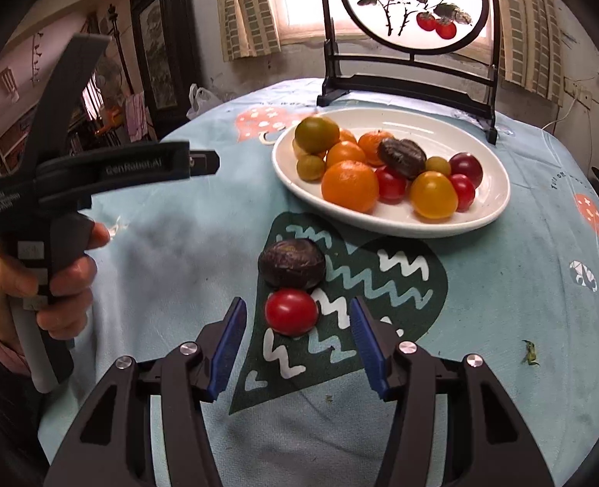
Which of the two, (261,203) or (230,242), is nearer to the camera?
(230,242)

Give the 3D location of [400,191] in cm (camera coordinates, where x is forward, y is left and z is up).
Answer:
(18.3, -8.4, 4.3)

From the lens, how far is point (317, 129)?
0.648 feet

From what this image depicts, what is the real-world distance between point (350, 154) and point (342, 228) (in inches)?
2.67

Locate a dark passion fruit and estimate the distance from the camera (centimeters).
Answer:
(291, 263), 14.0 centimeters

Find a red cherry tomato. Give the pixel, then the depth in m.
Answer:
(291, 311), 0.127 m

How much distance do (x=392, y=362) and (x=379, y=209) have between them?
0.14 m

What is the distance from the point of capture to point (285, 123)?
13.82 inches

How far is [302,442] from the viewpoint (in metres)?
0.09

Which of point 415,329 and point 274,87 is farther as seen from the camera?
point 274,87

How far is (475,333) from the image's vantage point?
116 millimetres

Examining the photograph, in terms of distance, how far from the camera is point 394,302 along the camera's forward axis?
0.474ft

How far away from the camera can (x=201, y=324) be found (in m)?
0.15

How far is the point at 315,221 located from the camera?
0.20 metres

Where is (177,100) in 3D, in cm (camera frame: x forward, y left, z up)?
(121.9, 81.1, 94.6)

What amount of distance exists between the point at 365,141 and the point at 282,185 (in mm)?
98

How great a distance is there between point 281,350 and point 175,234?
0.512 feet

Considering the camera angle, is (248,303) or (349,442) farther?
(248,303)

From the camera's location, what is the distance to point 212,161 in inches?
6.12

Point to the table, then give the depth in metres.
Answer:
(496, 298), 0.126 metres
